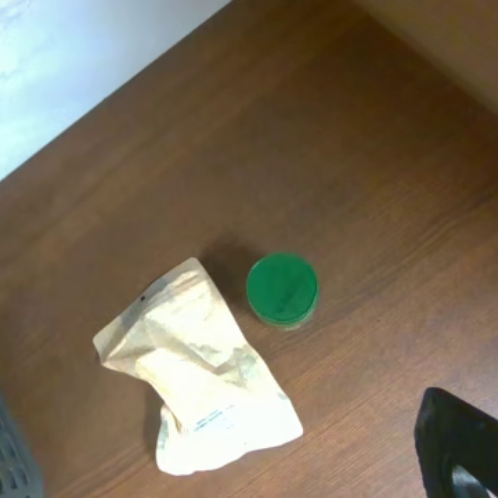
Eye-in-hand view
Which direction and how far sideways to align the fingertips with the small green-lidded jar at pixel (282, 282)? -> Right: 85 mm.
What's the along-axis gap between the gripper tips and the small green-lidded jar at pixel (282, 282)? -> 293 mm.
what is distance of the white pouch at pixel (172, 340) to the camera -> 471 mm.
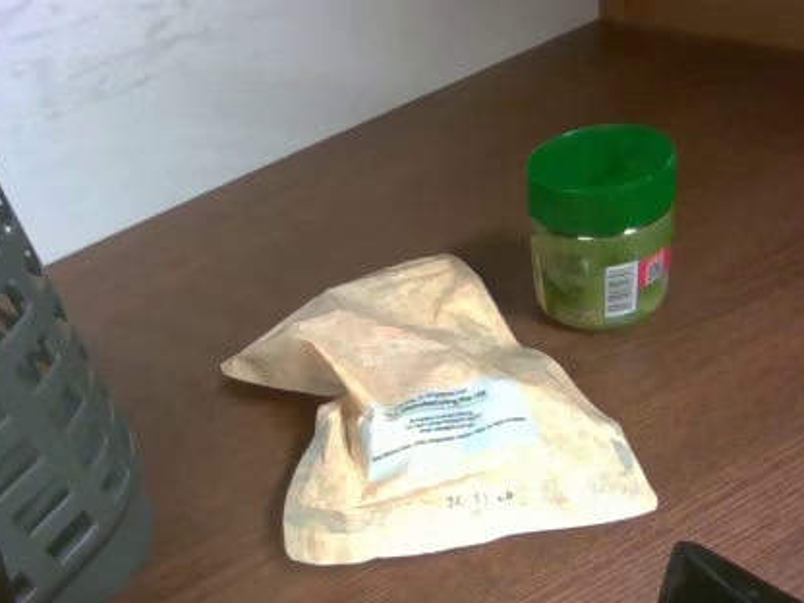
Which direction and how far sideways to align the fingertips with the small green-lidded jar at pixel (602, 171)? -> Right: 124 mm.
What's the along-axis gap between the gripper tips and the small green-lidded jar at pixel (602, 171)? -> 236 mm.
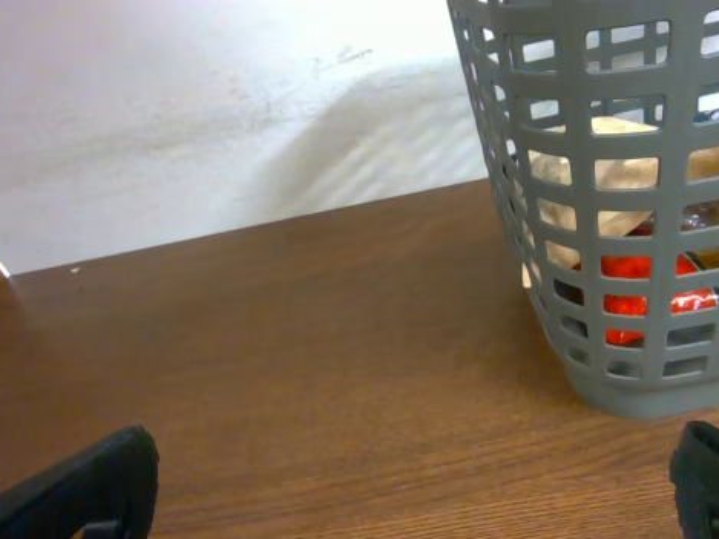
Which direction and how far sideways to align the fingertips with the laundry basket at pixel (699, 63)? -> Right: 87 mm.
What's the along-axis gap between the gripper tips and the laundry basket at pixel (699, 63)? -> 102 mm.
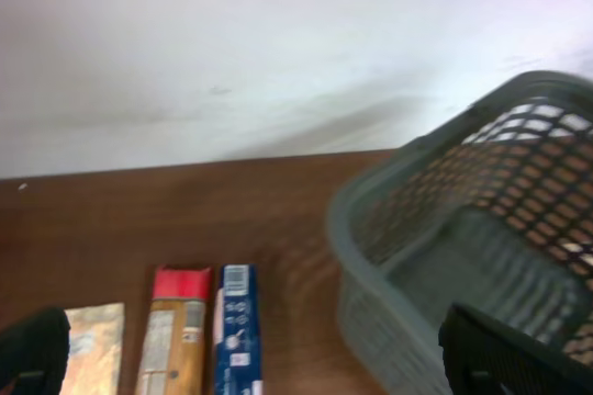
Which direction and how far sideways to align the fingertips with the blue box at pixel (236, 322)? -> Left: 42 mm.
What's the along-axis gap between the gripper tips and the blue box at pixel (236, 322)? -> 280 mm.
